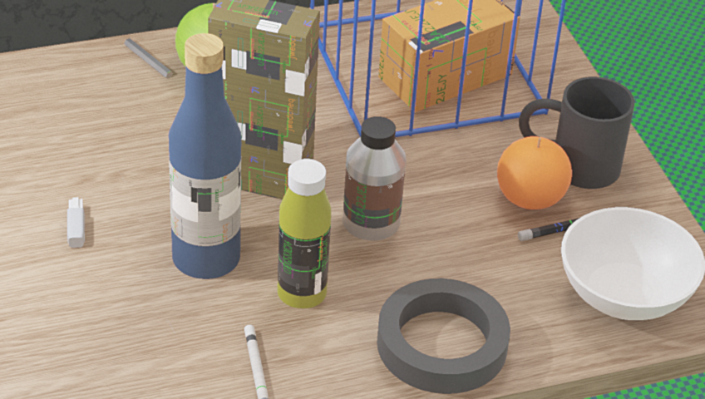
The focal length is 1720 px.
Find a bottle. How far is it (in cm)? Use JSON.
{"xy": [204, 168], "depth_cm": 140.5}
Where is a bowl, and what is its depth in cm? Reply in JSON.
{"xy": [632, 263], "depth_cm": 152.4}
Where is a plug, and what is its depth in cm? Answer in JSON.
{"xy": [76, 224], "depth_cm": 151.3}
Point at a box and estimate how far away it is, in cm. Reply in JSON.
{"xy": [446, 49], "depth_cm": 164.2}
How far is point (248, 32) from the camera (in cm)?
145.4
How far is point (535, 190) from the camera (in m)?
1.539
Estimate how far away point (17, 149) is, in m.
1.605
